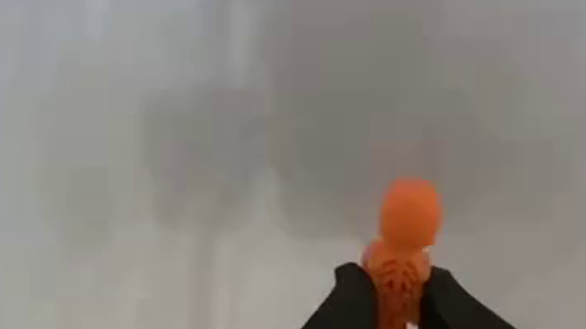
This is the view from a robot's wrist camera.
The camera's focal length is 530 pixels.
[request] Please report the distance between the lens and the small orange trinket at (396, 259). In mm, please. Tell me briefly.
[reply] It's roughly 97 mm from the lens.
[request] Checking: how far is point (270, 9) from my camera right now, in mm? Tell me briefly.
[reply] About 112 mm from the camera.
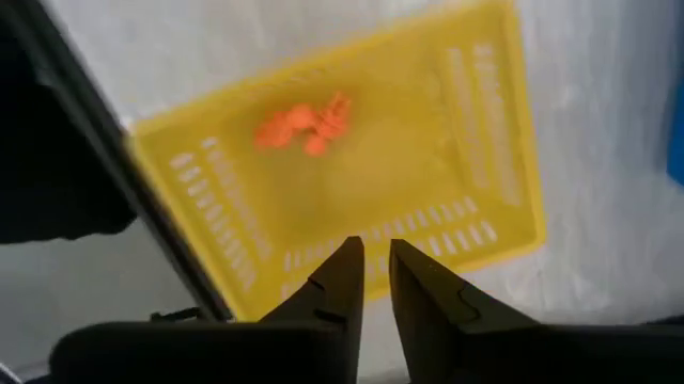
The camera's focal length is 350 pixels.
[request] Please report the distance between the lens and point (311, 133). In mm, please. Tell me briefly.
[reply] It's roughly 180 mm from the lens.
[request] Checking: how far is point (654, 79) from my camera right now, in mm? Tell me briefly.
[reply] About 167 mm from the camera.
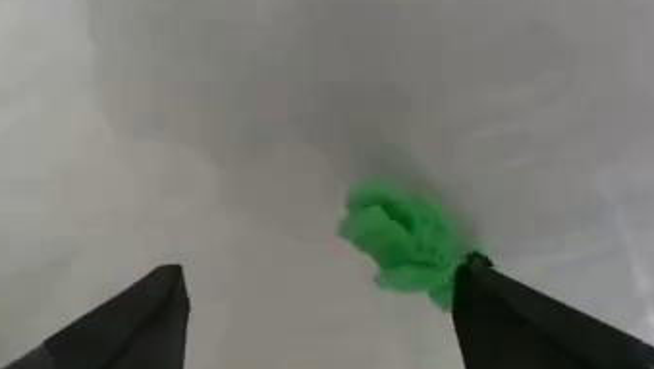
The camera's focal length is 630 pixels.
[request] Please report the distance between the lens and the green trinket at (431, 269). In mm, please. Tell me briefly.
[reply] It's roughly 124 mm from the lens.
[request] Checking: how far is point (37, 0) from my camera right now, in mm? Tell me briefly.
[reply] About 105 mm from the camera.
